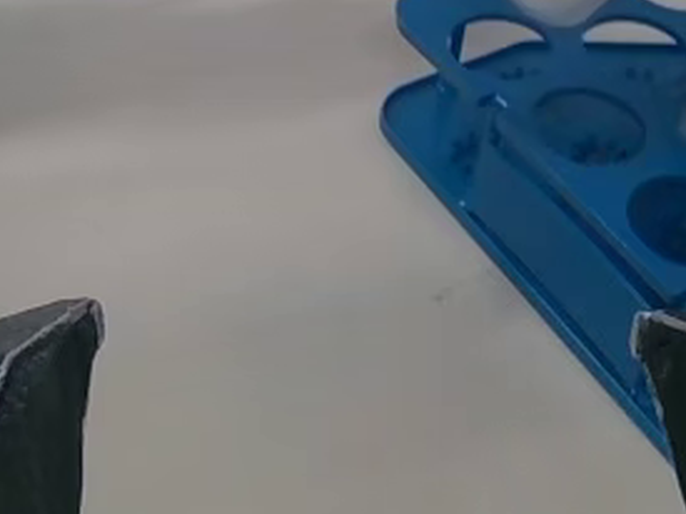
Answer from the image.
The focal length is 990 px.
- What's the camera's distance to the spot at (352, 195)? Answer in centimeters. Just the number.
= 28.0
- The spot at (173, 98) — depth? Answer in centimeters. Just the number.
= 29.7
- Is the spot at (198, 1) more than 14 cm from where the picture was taken? Write 1 for yes and 0 for no.
= 1
- Need depth of the spot at (565, 300) from the camera. Answer in centimeters. Just the number.
= 24.9
- What is the depth value of the spot at (395, 275)? Answer in centimeters. Just the number.
= 26.5
